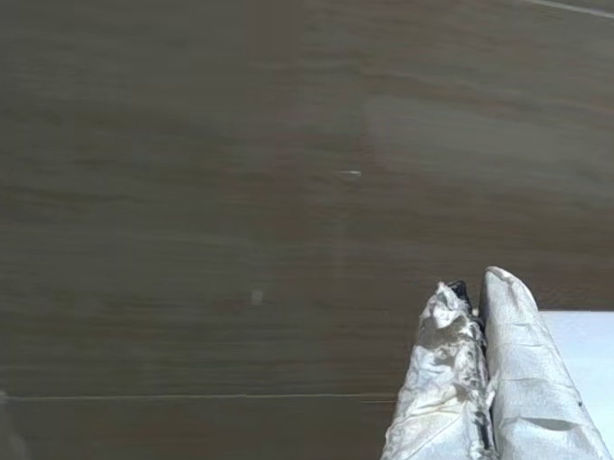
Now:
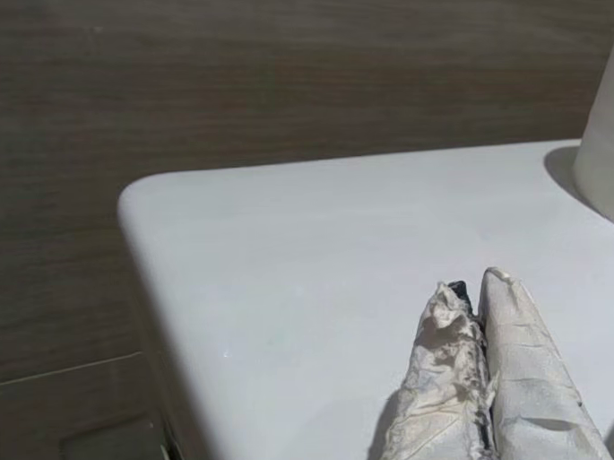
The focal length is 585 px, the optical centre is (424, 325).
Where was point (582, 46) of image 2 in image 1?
out of view
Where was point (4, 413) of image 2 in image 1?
[282, 413]
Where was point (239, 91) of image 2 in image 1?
[501, 232]
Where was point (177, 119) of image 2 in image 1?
[454, 246]
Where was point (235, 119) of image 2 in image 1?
[492, 250]
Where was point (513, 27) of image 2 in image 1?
out of view
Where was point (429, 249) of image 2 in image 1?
out of view
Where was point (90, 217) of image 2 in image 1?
[380, 300]
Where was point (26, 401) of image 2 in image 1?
[298, 408]
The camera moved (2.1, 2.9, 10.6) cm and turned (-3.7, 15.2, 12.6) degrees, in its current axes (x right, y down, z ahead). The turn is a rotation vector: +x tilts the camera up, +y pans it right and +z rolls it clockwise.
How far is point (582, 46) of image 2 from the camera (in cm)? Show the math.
Match in image 1: out of view, so can't triangulate
Depth by eye ≈ 39.6 cm
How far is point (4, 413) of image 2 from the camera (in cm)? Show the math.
Match in image 1: (282, 413)
Lens distortion: too large to triangulate
Depth by eye ≈ 33.6 cm
